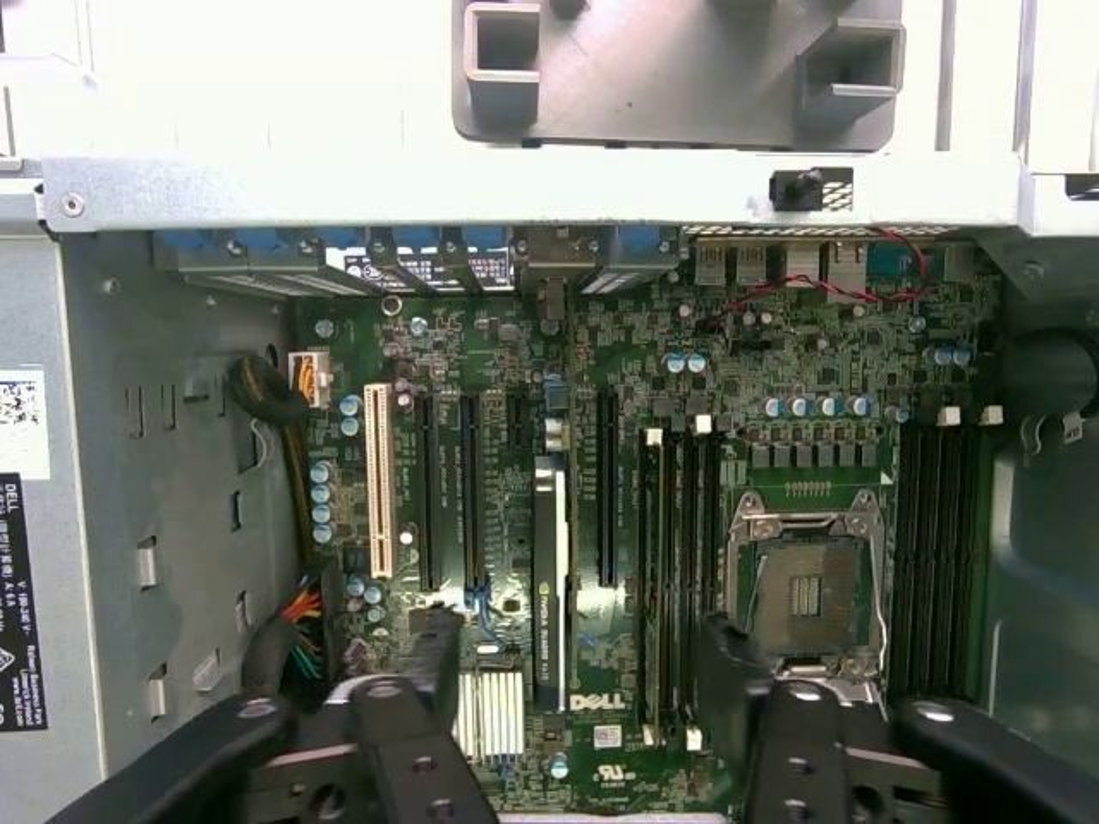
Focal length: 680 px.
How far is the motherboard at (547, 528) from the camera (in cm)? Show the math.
Real size ~ 27.2 cm
Edge pixels: (312, 532), (894, 523)
Apparent size = sqrt((894 - 312)**2 + (532 - 523)**2) = 582 px
Distance from the camera = focal length * real size / apparent size = 680 * 27.2 / 582 = 31.8 cm
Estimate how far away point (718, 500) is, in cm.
31.3
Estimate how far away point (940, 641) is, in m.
0.33
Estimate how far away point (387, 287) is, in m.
0.27
